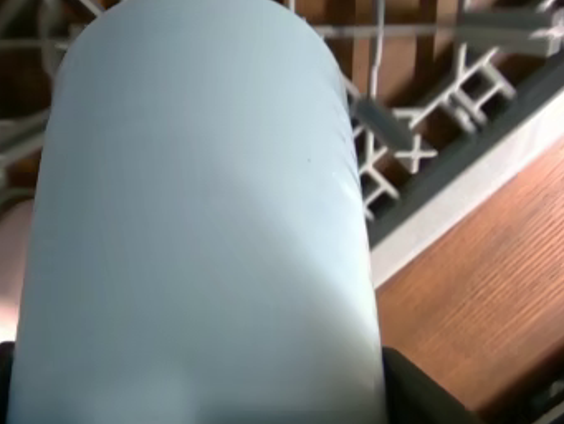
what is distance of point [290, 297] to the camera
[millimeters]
About 81 mm.
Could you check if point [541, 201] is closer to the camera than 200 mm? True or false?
false
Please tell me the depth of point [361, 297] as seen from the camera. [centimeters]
9.3 cm, roughly.
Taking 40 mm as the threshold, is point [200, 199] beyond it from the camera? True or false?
true
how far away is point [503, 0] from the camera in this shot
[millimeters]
250 mm from the camera.
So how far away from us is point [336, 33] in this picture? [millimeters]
249 mm, roughly.
